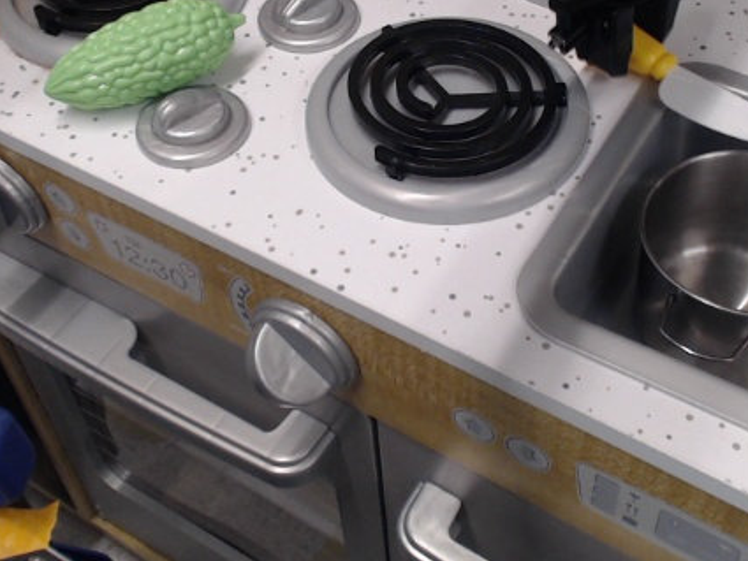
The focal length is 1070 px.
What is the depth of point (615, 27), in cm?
47.9
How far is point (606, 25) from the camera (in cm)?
47.9
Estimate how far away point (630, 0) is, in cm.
53.2
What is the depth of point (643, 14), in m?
0.532
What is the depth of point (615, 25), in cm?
47.8
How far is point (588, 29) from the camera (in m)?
0.481
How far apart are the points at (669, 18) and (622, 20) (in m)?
0.052
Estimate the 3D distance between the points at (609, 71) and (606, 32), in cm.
3.0
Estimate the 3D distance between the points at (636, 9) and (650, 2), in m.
0.012
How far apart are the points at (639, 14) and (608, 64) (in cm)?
4.7
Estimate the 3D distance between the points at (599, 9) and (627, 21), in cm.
1.8
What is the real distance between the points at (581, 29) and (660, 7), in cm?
6.4
